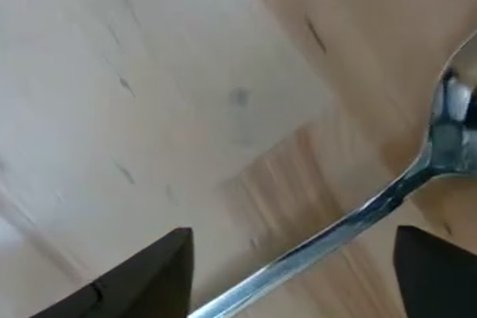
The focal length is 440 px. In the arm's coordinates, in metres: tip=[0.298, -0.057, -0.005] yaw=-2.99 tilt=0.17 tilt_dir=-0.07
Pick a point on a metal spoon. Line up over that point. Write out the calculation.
Metal spoon: at (470, 163)
Where the gripper would land: (300, 224)
Error right in the image: about 0.037 m
Error up in the image: about 0.023 m
Image right, in the arm's axes = (cos(yaw), sin(yaw)) = (cos(-2.99), sin(-2.99)) = (-0.989, -0.151)
Image up, in the arm's axes = (-sin(yaw), cos(yaw)) = (0.151, -0.989)
Move = error right * image right + error up * image up = 0.037 * (-0.989, -0.151) + 0.023 * (0.151, -0.989) = (-0.033, -0.028) m
Goal = tip + move = (0.298, -0.057) + (-0.033, -0.028) = (0.265, -0.085) m
Length of the move = sqrt((-0.033)^2 + (-0.028)^2) = 0.043 m
Already lined up (within 0.02 m)? 0.043 >= 0.02, so no
